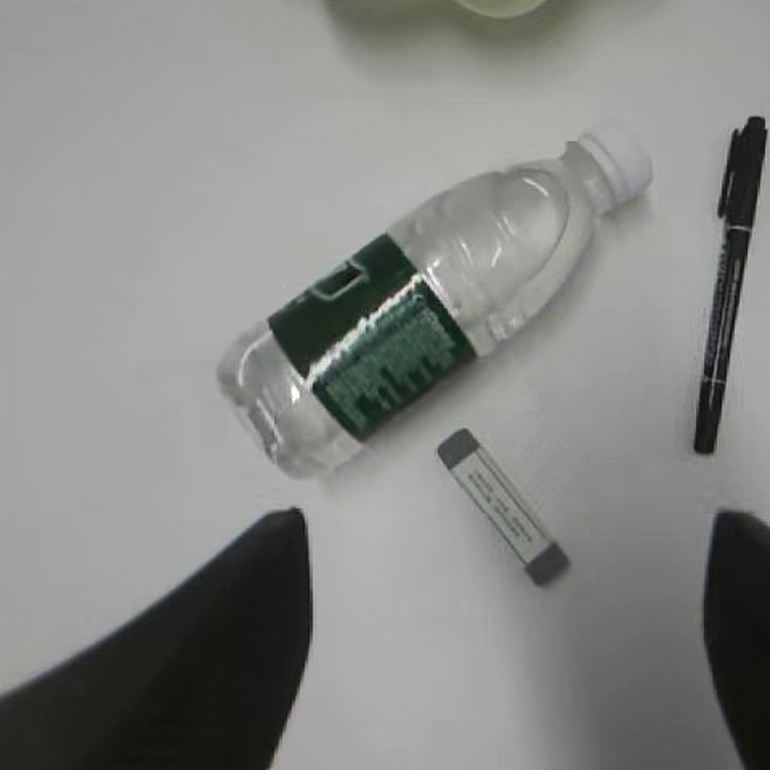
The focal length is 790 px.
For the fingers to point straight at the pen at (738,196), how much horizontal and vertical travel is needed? Right by 9.7 centimeters, then up by 1.8 centimeters.
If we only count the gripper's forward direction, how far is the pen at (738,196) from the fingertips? 22.0 centimeters.
